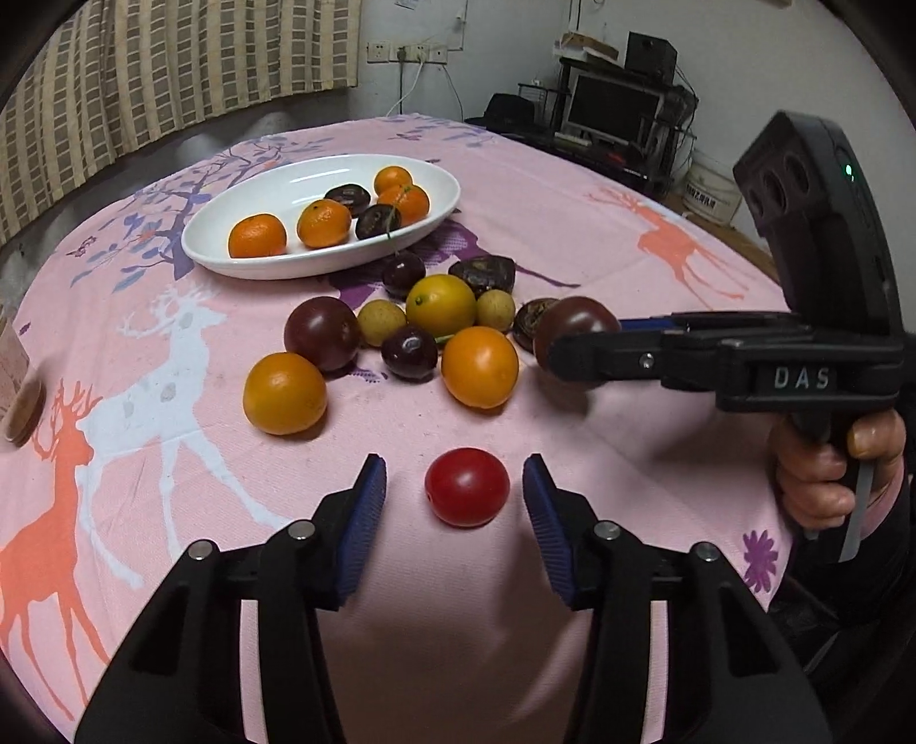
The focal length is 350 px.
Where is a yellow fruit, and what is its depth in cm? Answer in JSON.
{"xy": [441, 304], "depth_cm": 17.2}
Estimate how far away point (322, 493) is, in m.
0.133
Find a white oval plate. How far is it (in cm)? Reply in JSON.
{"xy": [256, 268], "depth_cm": 18.9}
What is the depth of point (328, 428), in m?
0.154
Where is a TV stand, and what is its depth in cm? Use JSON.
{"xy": [597, 150], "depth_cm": 95.8}
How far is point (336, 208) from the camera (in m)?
0.232
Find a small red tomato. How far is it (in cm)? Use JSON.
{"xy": [467, 487], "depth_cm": 11.6}
